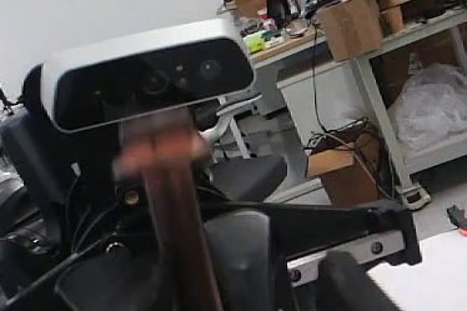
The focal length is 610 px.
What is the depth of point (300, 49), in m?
2.512
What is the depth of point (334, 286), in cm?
10.1
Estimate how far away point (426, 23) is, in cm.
208.1
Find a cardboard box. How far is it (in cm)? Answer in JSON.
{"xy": [350, 21], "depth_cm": 201.9}
